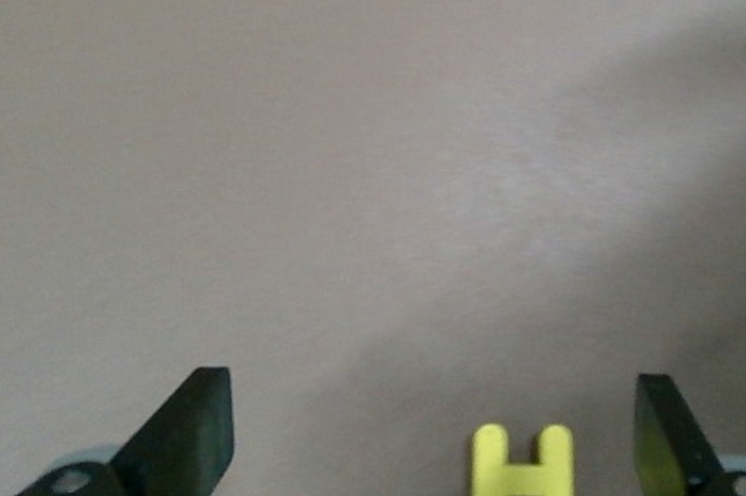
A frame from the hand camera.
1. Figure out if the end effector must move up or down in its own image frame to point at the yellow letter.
down
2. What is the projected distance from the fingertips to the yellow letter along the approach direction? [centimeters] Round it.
3
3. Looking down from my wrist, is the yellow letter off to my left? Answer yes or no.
No
